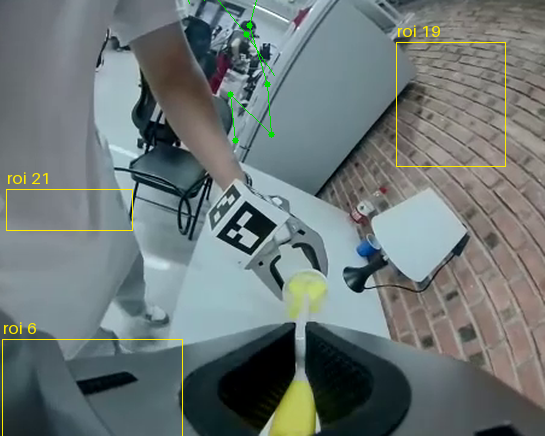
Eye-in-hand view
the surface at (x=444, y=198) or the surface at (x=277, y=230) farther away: The surface at (x=444, y=198).
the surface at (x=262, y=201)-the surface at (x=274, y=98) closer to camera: The surface at (x=262, y=201).
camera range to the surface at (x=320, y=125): 83 centimetres.
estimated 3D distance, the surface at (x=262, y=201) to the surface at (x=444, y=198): 61 centimetres.
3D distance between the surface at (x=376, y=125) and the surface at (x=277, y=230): 102 centimetres.
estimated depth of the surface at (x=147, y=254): 105 centimetres.
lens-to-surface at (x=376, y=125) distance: 87 centimetres.
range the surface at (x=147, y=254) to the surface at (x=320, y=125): 124 centimetres.
